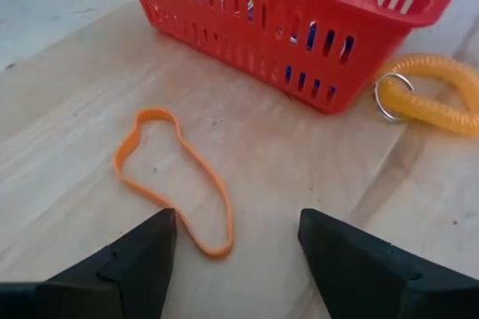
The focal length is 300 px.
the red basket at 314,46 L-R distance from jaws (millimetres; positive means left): -28
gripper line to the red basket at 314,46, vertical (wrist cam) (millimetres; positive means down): -60
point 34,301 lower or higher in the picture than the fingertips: lower
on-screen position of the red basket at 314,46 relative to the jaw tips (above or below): above
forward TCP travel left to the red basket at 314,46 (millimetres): 24
